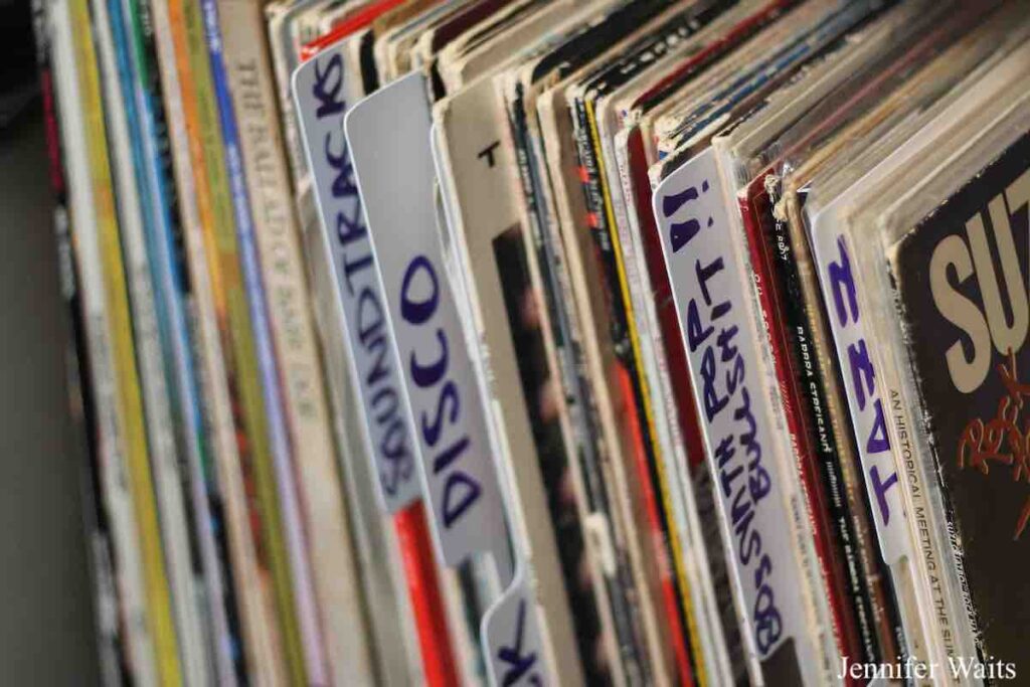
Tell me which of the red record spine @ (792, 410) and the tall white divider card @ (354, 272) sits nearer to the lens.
The red record spine.
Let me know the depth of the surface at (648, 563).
Approximately 0.560 m.
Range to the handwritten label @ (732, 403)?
Approximately 0.498 m.
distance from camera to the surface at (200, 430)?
Approximately 0.659 m.
